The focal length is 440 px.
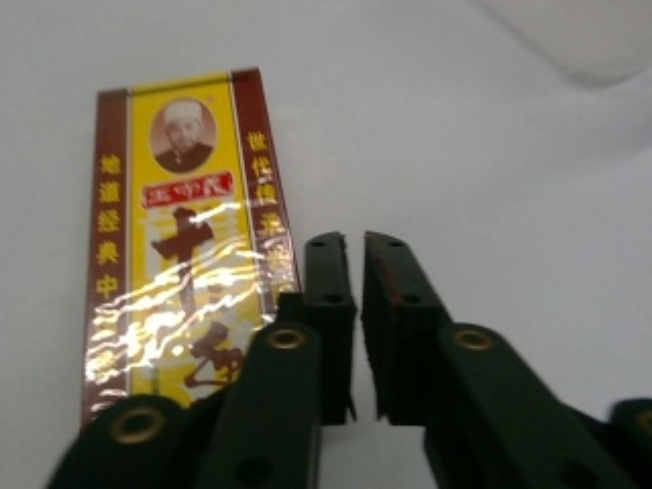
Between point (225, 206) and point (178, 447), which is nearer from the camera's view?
point (178, 447)

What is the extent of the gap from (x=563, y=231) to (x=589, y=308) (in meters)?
0.029

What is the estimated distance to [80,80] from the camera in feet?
0.633

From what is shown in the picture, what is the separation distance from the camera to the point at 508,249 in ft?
0.513

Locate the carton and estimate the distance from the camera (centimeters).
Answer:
(178,245), 13.1 centimeters

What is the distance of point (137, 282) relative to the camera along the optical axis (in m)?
0.126

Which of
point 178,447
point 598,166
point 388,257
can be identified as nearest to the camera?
point 178,447

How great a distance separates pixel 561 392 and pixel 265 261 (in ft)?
0.317

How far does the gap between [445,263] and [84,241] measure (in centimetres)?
12.8

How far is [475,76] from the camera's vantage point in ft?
0.642

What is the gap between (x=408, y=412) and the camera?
0.266 ft

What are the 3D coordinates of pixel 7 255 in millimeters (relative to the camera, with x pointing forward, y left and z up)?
(153, 114, -4)

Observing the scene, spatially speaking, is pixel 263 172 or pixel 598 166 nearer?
pixel 263 172

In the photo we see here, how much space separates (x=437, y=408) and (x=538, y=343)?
8.4 cm

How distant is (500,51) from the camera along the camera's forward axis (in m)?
0.203

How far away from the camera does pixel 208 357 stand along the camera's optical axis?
103 millimetres

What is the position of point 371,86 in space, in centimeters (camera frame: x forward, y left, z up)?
(19.2, -2.0, 6.8)

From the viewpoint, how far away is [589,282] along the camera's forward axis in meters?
0.151
